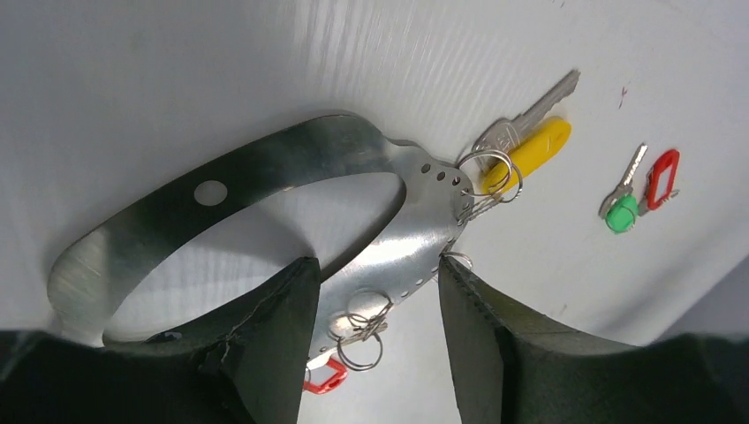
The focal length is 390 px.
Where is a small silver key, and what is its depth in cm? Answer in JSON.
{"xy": [623, 190], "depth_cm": 22.9}
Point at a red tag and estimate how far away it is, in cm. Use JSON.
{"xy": [661, 177], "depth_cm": 24.3}
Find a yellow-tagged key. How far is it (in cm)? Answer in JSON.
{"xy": [544, 143], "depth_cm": 16.3}
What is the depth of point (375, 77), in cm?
10.9
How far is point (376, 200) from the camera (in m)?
0.139
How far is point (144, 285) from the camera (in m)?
0.114
